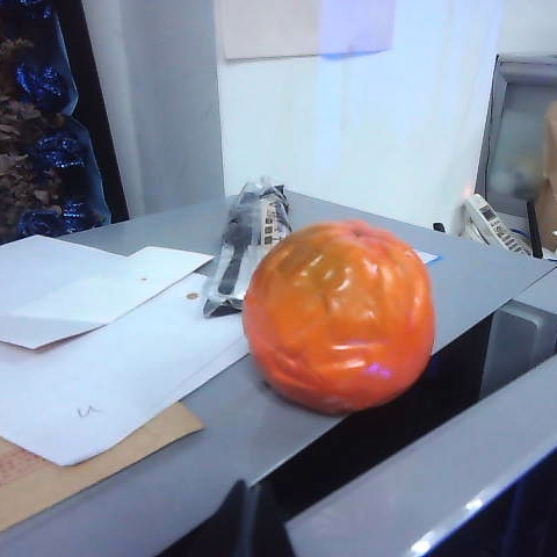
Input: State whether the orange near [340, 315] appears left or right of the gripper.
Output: Right
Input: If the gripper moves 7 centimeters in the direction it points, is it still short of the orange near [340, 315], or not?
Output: Yes
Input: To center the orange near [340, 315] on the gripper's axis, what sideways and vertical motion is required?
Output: Right: 2.1 centimeters, down: 2.0 centimeters
